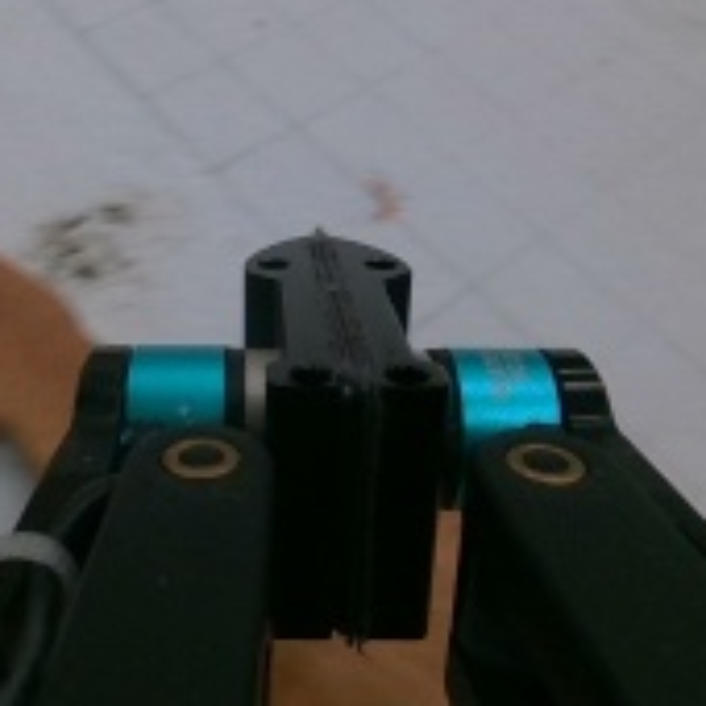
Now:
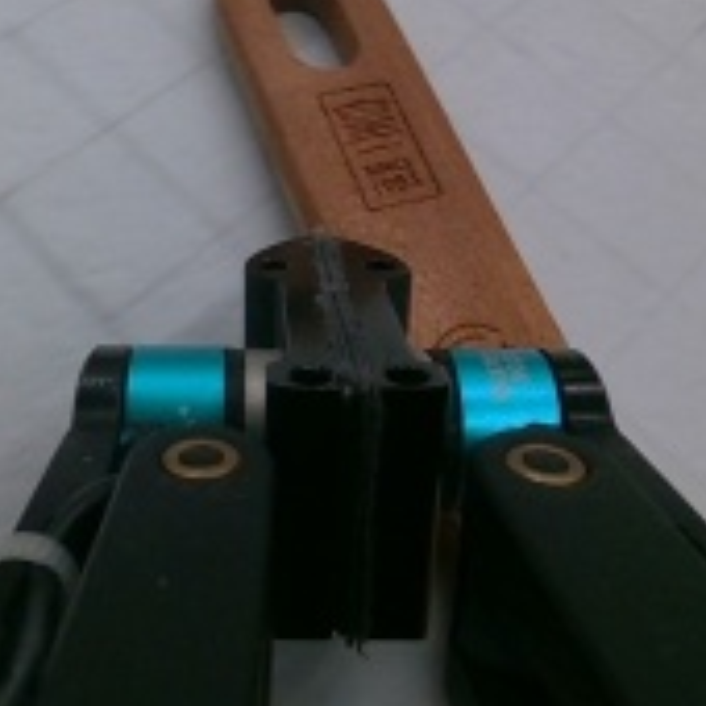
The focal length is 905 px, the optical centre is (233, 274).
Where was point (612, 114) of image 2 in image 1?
[496, 18]
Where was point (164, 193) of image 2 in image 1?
[187, 38]
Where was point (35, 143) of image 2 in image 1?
[107, 6]
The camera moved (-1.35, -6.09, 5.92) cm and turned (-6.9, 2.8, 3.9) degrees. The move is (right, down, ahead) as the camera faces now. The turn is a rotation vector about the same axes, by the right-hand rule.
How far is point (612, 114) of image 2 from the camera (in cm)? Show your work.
Match in image 1: (496, 18)
Lens distortion: small
Corrected for the turn = (496, 18) rotated by (6.9, -2.8, -3.9) degrees = (437, -117)
Disparity in y = -117 - 114 = -231 px
Pixels from centre = -117 - 274 = -391 px
Depth = (focal length * move down - pixels from centre * move ahead) / disparity = (905 * (-6.09) - (-391) * 5.92) / (-231) = (-5511.45 - (-2314.72)) / (-231) = -3196.73 / (-231) = 13.8 cm
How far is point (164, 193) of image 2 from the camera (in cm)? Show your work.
Match in image 1: (187, 38)
Lens distortion: small
Corrected for the turn = (187, 38) rotated by (6.9, -2.8, -3.9) degrees = (119, -79)
Disparity in y = -79 - 193 = -272 px
Pixels from centre = -79 - 274 = -353 px
Depth = (focal length * move down - pixels from centre * move ahead) / disparity = (905 * (-6.09) - (-353) * 5.92) / (-272) = (-5511.45 - (-2089.76)) / (-272) = -3421.69 / (-272) = 12.6 cm
